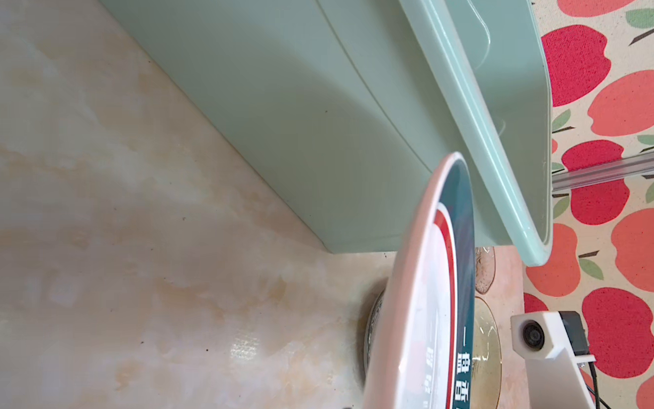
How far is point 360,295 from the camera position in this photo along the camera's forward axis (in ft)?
1.16

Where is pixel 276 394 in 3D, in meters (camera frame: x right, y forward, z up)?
(-0.040, 0.263, -0.143)

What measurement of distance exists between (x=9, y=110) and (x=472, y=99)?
0.762ft

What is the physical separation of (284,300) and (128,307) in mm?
114

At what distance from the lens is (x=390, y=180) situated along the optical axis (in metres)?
0.22

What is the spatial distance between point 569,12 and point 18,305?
2.299 ft

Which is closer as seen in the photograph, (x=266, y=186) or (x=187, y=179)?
(x=187, y=179)

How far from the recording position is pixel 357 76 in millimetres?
180

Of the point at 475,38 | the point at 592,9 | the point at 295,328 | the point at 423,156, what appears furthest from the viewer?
the point at 592,9

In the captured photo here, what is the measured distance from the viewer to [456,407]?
0.18m

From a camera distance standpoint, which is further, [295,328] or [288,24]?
[295,328]

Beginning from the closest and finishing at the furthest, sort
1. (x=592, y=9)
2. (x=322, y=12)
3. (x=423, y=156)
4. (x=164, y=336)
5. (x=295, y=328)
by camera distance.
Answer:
(x=322, y=12) → (x=423, y=156) → (x=164, y=336) → (x=295, y=328) → (x=592, y=9)

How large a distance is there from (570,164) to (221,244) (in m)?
0.91

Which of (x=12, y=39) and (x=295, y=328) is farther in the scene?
(x=295, y=328)

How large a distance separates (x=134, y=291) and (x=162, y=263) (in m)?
0.02

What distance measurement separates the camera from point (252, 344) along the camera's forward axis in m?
0.26

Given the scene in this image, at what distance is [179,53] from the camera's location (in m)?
0.23

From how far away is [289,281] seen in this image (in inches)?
11.59

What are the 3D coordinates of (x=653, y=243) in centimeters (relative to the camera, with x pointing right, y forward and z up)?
(74.9, 66.8, -8.1)

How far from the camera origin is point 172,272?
231 millimetres

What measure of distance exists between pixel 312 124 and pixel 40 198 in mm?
151

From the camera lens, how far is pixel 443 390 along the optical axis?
0.17 metres

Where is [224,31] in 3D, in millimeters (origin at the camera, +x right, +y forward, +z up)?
(-56, 204, 90)
